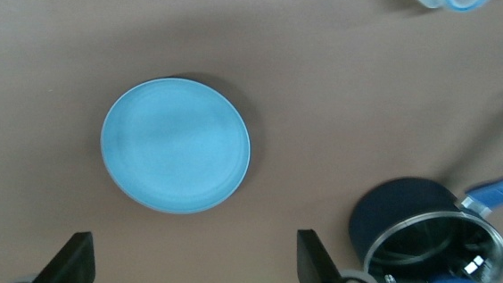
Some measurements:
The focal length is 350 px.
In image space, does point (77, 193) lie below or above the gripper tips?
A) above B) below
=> A
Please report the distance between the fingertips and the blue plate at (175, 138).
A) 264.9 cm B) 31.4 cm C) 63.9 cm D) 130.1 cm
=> B
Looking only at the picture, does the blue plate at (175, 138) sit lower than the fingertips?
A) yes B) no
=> B
